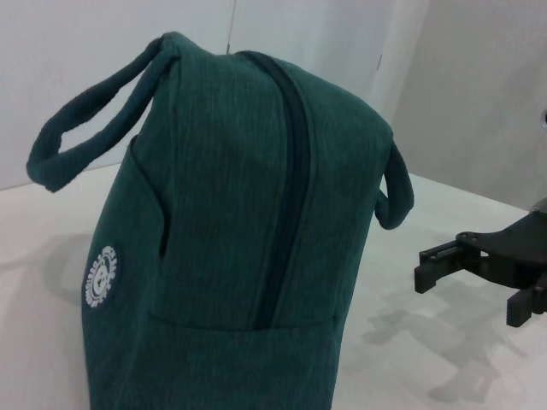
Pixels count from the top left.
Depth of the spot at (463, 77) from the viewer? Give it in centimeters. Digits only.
157

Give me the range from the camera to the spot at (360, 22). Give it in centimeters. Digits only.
113

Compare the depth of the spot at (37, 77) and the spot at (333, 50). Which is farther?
spot at (333, 50)

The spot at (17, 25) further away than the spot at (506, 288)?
no

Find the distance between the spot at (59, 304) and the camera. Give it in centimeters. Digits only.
36

